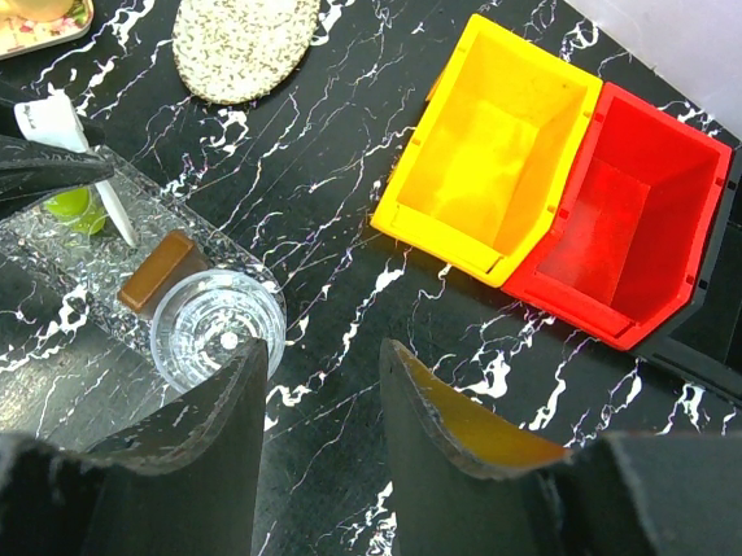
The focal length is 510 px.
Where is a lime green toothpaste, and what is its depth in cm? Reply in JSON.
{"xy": [74, 205], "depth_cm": 33.2}
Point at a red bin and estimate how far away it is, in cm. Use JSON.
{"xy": [619, 224], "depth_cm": 47.0}
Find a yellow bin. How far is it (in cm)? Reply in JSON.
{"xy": [489, 153], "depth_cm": 46.6}
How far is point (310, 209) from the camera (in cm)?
43.7
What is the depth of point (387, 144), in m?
0.46
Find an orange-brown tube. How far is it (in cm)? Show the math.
Pixel: (165, 270)
Endpoints: (129, 307), (193, 243)
Apparent size = √((193 - 129)² + (307 - 243)²) = 91 px
Real size ≈ 5.8 cm
Distance = focal length × real size / apparent size = 510 × 5.8 / 91 = 32.5 cm
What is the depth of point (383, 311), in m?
0.43
